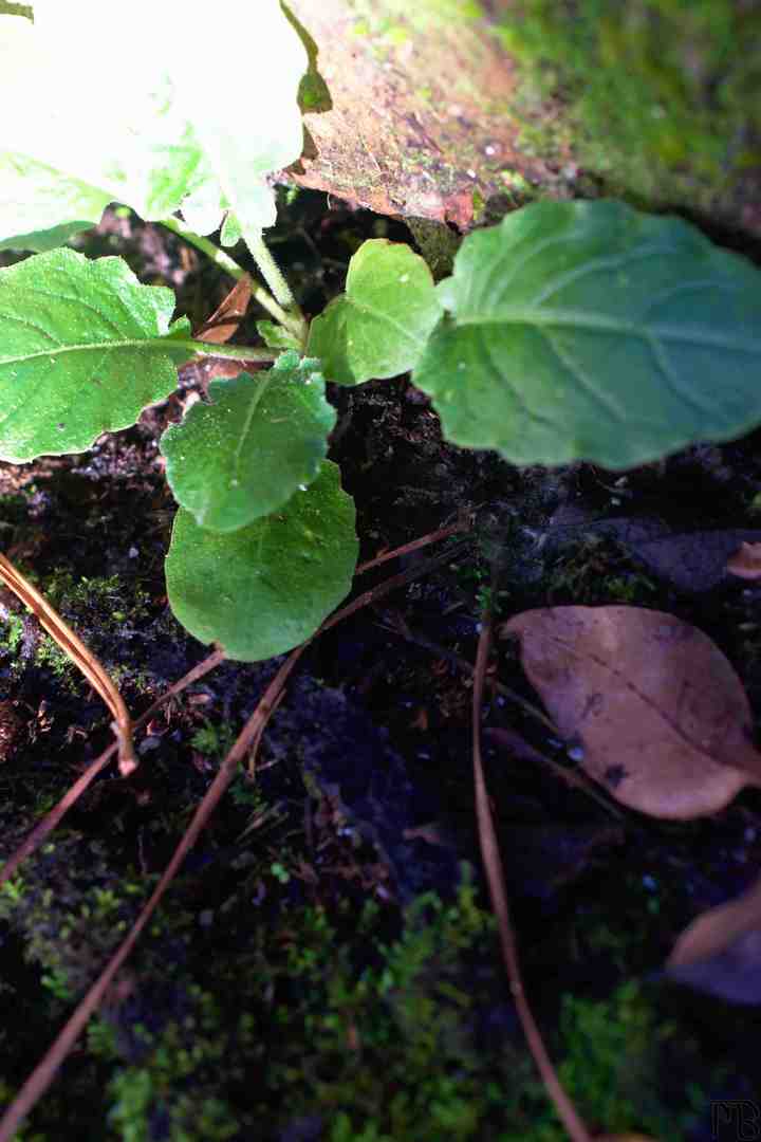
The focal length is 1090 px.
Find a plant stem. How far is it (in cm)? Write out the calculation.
Position in the image: (228, 268)
Endpoints: (163, 218), (296, 330)
Size in the image = sqrt((296 - 163)^2 + (330 - 218)^2) = 174 px
Physical size ≈ 3.6 cm
Depth = focal length * physical size / size in the image = 1090 * 3.6 / 174 = 22.6 cm
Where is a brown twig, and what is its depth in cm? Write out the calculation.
Position in the image: (514, 698)
Endpoints: (400, 615), (620, 816)
Size in the image = sqrt((620 - 400)^2 + (816 - 615)^2) = 298 px
Physical size ≈ 4.9 cm
Depth = focal length * physical size / size in the image = 1090 * 4.9 / 298 = 17.9 cm
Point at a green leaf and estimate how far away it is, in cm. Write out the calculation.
Position in the image: (264, 572)
Endpoints: (181, 620), (354, 522)
Size in the image = sqrt((354 - 181)^2 + (620 - 522)^2) = 199 px
Physical size ≈ 3.4 cm
Depth = focal length * physical size / size in the image = 1090 * 3.4 / 199 = 18.6 cm
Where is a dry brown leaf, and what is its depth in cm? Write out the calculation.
Position in the image: (227, 314)
Endpoints: (209, 341), (249, 277)
Size in the image = sqrt((249 - 209)^2 + (341 - 277)^2) = 75 px
Physical size ≈ 1.6 cm
Depth = focal length * physical size / size in the image = 1090 * 1.6 / 75 = 23.3 cm
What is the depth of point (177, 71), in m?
0.18
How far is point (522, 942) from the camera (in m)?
0.16
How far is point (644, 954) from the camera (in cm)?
15.4
